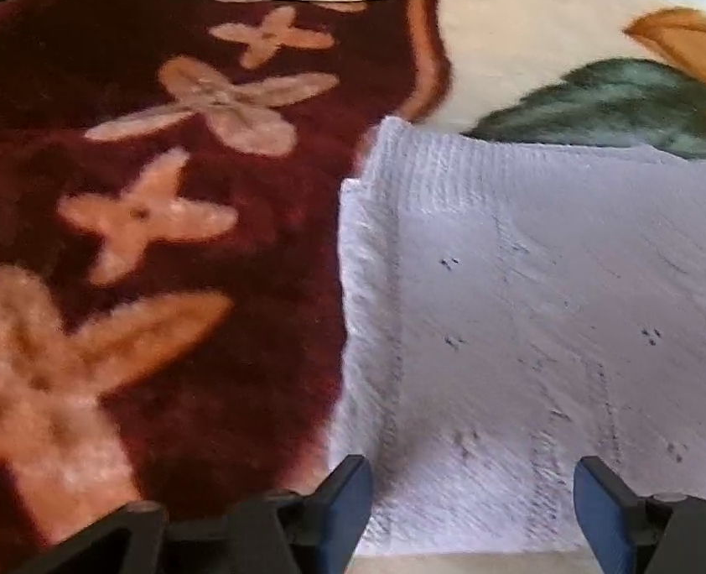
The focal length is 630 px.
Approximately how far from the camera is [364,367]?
0.647 ft

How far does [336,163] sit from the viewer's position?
0.345m

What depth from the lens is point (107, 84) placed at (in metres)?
0.410

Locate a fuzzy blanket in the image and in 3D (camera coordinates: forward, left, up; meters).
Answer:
(44, 273), at (0.287, 0.157, 0.009)

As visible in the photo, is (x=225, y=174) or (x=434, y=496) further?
(x=225, y=174)

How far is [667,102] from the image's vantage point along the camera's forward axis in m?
0.434

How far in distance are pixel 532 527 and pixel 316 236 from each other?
0.181 m

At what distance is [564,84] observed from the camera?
449 millimetres

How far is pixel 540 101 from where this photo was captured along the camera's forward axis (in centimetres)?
42.7

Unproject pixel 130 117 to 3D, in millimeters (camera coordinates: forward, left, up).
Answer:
(382, 149, 111)

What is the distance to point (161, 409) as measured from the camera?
9.05 inches

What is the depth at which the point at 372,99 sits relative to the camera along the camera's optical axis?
428 mm

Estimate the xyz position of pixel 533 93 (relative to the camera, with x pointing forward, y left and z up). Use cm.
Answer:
(43.5, -13.0, 14.6)

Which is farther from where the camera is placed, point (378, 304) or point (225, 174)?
point (225, 174)

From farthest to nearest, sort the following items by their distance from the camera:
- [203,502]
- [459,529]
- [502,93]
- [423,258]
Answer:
[502,93]
[423,258]
[203,502]
[459,529]

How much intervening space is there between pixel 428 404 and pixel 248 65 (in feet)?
1.150

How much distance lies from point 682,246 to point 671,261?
2.0 cm

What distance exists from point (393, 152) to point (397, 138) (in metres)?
0.013
